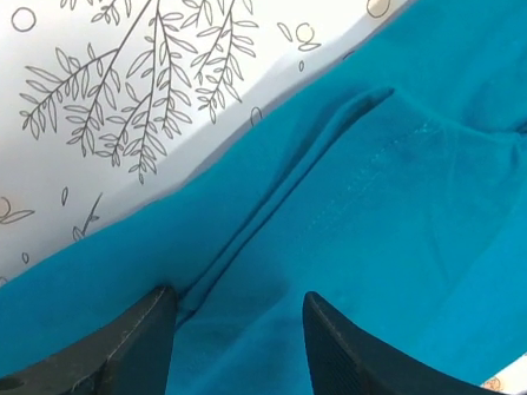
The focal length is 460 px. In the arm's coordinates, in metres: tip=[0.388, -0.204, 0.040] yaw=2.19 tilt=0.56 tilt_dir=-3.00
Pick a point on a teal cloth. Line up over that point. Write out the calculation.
Teal cloth: at (435, 185)
Where the gripper would land: (228, 287)
Gap right in the picture ≈ 0.074 m
Gap up in the picture ≈ 0.031 m
Picture right, in the arm's axes = (cos(yaw), sin(yaw)) = (cos(2.19), sin(2.19)) = (-0.580, 0.814)
Picture up, in the arm's axes = (-sin(yaw), cos(yaw)) = (-0.814, -0.580)
Move = gap right · picture right + gap up · picture up = 0.074 · (-0.580, 0.814) + 0.031 · (-0.814, -0.580) = (-0.068, 0.042) m
Goal = tip + move = (0.388, -0.204) + (-0.068, 0.042) = (0.320, -0.162) m
Length of the move = √((-0.068)² + 0.042²) = 0.080 m
Already lined up (within 0.02 m)? 0.080 ≥ 0.02, so no
